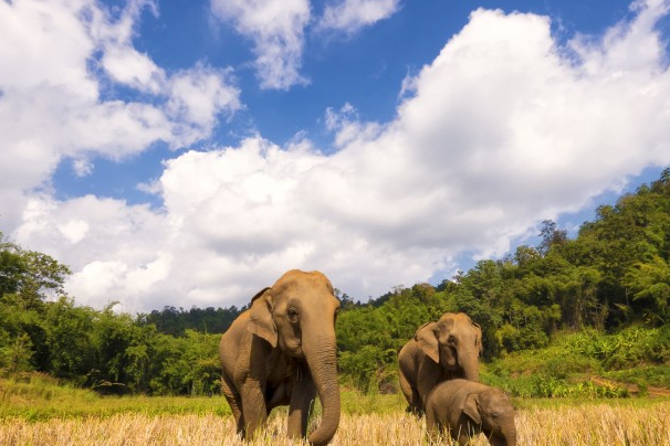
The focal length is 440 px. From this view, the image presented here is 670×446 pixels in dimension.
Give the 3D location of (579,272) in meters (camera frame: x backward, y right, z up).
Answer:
(-64.20, 37.66, -7.68)

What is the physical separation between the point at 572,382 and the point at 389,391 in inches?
541

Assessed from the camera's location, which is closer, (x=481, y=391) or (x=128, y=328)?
(x=481, y=391)

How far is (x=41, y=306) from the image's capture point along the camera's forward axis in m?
44.6

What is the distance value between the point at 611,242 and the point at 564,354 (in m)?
32.0

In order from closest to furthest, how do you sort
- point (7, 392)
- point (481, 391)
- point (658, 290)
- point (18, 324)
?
point (481, 391) < point (7, 392) < point (18, 324) < point (658, 290)

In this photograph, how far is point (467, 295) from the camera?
6360 centimetres

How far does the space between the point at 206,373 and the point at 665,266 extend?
55.1 metres

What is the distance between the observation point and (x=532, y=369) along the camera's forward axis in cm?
4258

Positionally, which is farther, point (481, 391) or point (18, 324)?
point (18, 324)

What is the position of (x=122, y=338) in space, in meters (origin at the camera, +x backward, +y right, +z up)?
(-40.99, -19.62, -10.87)

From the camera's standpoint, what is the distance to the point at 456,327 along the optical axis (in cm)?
893

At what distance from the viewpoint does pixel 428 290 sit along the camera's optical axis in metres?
66.3

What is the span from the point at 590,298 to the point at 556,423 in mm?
64133

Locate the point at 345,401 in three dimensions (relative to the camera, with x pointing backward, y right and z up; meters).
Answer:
(-19.25, 0.51, -8.16)

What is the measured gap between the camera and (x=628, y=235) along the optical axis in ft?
237

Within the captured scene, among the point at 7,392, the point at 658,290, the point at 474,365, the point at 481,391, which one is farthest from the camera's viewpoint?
the point at 658,290

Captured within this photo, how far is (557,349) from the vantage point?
51.0 meters

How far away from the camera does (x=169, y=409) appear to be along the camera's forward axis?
63.9 feet

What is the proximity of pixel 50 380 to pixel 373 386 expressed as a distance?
866 inches

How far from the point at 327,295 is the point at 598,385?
30.6 meters

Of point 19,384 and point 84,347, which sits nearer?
point 19,384

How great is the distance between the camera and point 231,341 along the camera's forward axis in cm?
736
